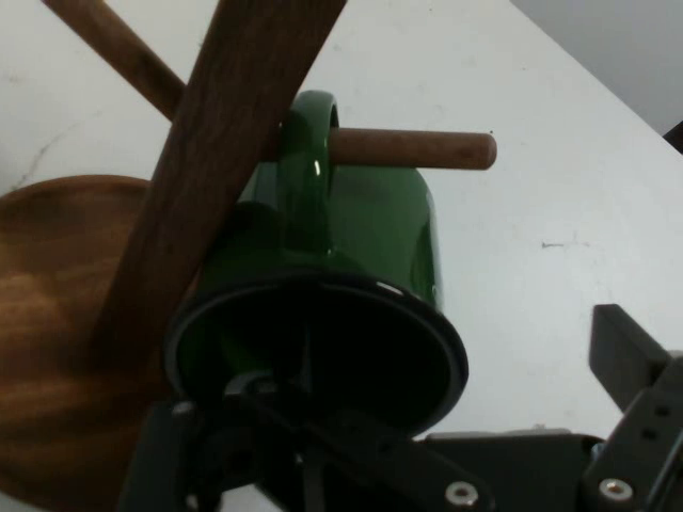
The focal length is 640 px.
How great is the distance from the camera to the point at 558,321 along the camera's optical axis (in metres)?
0.412

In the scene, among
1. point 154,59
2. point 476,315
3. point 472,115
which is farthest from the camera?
point 472,115

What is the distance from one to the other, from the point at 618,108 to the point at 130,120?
0.478 metres

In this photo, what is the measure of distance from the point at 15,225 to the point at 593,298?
354mm

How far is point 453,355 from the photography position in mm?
185

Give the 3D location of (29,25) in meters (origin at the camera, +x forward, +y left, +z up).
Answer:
(0.326, 0.157, 0.116)

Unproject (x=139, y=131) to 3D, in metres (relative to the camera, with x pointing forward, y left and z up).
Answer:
(0.326, 0.102, 0.062)

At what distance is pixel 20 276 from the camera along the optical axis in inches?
10.09

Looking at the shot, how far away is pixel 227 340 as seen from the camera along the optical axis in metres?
0.206

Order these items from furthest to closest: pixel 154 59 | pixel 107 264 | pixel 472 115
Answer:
pixel 472 115
pixel 107 264
pixel 154 59

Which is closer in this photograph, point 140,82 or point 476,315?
point 140,82

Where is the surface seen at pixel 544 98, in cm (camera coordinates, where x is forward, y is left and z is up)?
(55.7, -17.4, 13.4)

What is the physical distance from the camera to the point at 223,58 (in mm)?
163

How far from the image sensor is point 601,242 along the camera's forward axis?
484mm

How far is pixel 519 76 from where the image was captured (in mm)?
555

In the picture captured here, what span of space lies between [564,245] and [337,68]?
0.656 ft

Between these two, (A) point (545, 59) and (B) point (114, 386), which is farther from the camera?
(A) point (545, 59)

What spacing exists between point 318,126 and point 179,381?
8.4 cm

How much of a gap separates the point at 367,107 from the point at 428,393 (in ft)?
0.869

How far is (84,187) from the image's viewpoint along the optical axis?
0.957ft

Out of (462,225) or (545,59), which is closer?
(462,225)

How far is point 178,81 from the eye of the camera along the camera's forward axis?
6.91 inches

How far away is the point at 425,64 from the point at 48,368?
1.163 feet
